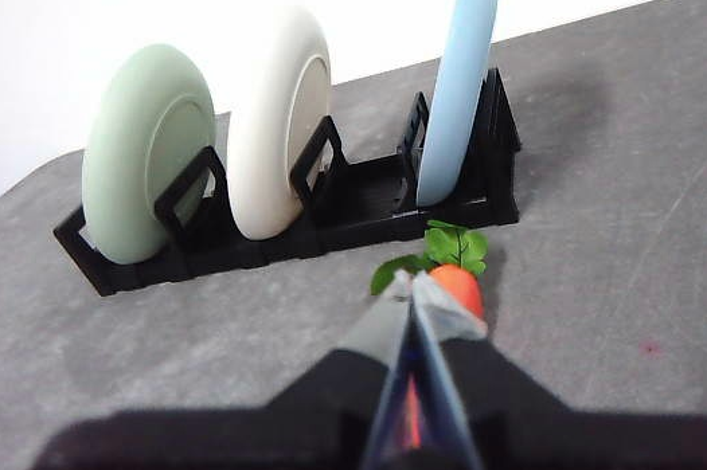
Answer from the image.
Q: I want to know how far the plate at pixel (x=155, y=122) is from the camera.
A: Approximately 0.479 metres.
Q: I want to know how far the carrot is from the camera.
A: Approximately 0.362 metres.
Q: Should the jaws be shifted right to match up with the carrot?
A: Yep.
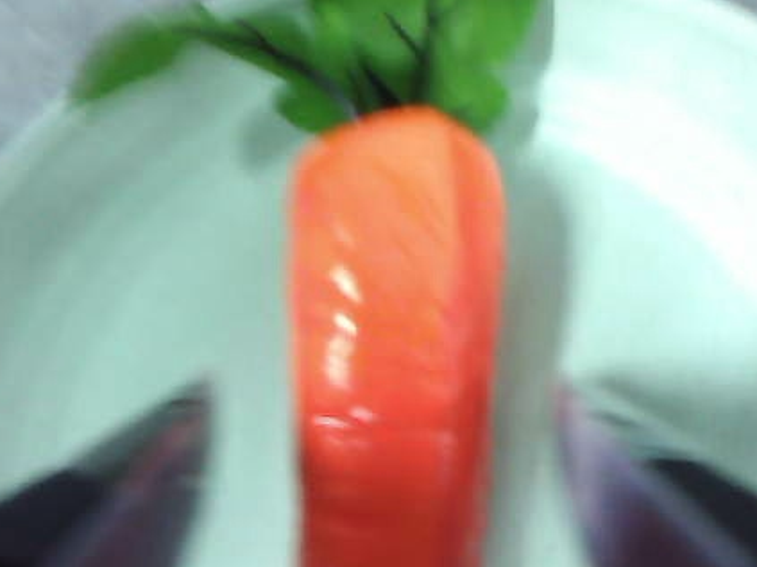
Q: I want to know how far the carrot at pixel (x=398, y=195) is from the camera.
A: Approximately 0.126 metres.
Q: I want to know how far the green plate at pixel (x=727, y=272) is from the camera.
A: Approximately 0.147 metres.
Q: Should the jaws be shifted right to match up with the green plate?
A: Yep.
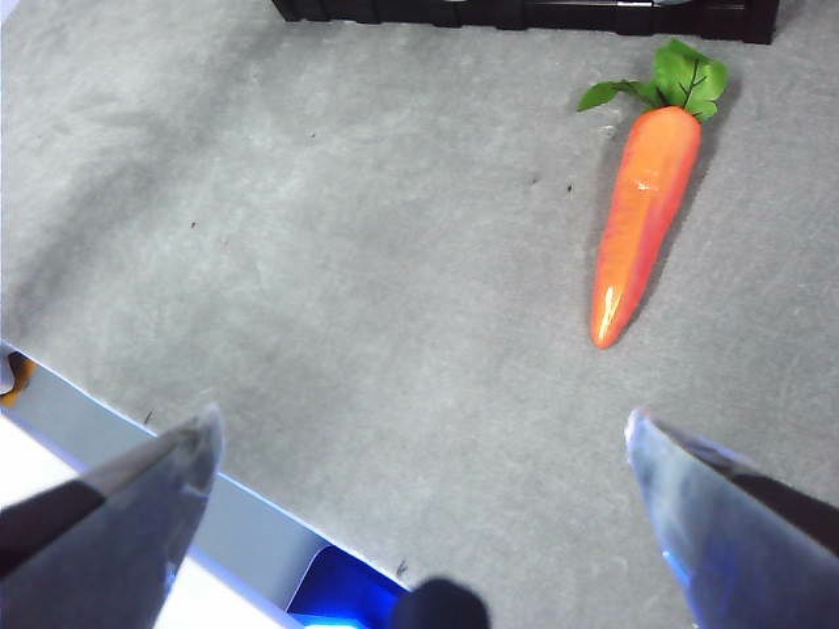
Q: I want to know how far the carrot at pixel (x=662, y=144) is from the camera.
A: Approximately 0.325 metres.
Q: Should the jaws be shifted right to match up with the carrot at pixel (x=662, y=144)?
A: Yep.
